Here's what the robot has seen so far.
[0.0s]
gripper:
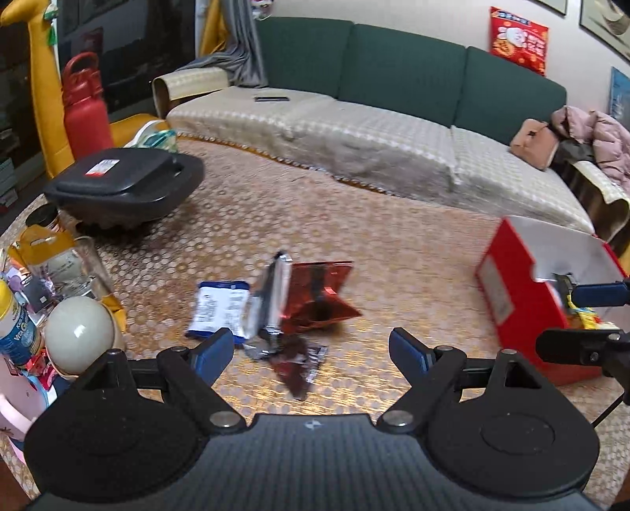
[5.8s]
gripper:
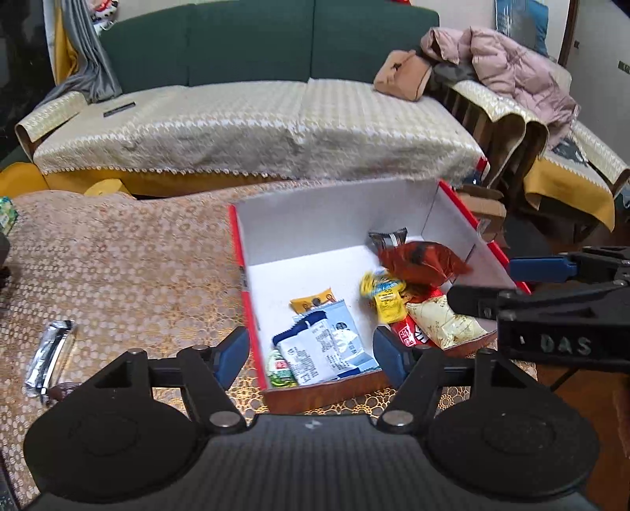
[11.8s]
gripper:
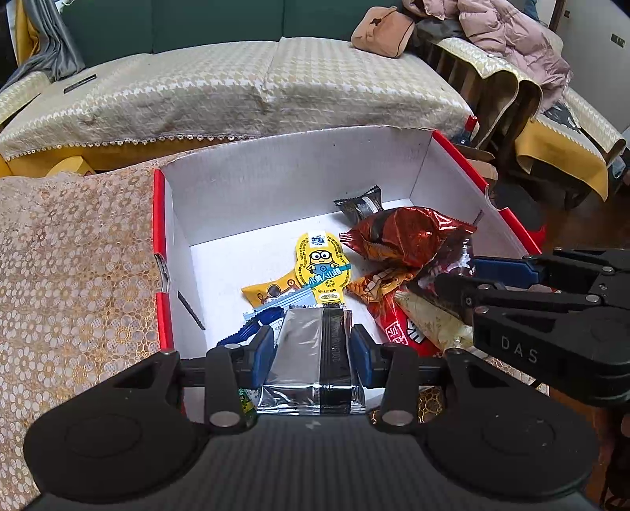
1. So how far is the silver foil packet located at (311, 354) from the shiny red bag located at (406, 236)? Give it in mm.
148 mm
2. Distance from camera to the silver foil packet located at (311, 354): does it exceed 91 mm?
yes
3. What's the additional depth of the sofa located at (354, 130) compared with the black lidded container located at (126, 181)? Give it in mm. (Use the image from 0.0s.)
651 mm
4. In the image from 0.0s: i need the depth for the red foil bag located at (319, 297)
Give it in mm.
289 mm
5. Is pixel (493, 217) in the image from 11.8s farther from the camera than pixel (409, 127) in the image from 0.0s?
no
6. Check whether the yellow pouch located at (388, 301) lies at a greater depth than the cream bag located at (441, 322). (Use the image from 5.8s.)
yes
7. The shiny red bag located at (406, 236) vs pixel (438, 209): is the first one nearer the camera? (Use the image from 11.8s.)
yes
